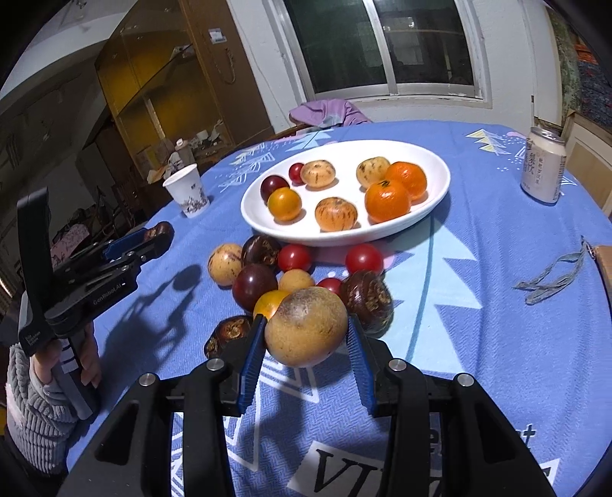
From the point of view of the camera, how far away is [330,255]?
0.215 m

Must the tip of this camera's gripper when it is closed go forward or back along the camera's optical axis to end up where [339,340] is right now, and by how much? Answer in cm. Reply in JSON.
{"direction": "back", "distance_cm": 2.3}

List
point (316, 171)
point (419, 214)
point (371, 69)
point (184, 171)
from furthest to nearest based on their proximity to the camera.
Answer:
point (371, 69) → point (184, 171) → point (316, 171) → point (419, 214)

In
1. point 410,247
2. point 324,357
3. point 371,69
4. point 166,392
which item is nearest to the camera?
point 166,392

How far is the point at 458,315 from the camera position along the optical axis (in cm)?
13.9

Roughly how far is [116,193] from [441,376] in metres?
2.264

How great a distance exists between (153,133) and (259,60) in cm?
107.3

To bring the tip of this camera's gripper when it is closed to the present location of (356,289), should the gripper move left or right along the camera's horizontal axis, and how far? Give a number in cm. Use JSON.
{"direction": "right", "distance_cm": 2.9}

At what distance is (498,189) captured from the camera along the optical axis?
22.2 cm

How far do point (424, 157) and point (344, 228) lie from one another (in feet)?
0.566

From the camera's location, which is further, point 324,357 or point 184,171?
point 184,171

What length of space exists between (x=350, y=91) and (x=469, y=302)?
1.501 metres

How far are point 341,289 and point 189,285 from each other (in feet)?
0.608

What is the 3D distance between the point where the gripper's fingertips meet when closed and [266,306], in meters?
0.037

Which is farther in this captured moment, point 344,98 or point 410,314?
point 344,98

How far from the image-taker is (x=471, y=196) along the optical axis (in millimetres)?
226

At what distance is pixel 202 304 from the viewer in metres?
0.220

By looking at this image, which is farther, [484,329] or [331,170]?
[331,170]

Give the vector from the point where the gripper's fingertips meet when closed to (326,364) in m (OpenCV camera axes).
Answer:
(0.011, 0.032, 0.016)

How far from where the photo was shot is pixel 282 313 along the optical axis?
10.5 cm

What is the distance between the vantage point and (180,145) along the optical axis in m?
1.105

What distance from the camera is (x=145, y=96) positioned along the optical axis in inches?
44.79

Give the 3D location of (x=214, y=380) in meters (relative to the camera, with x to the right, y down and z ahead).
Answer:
(-0.031, 0.039, 0.066)

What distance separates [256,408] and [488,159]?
45.2cm

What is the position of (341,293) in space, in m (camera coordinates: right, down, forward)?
(0.022, 0.021, 0.150)

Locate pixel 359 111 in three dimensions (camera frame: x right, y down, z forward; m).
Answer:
(0.242, -0.699, 0.927)

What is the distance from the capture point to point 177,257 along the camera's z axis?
0.302 meters
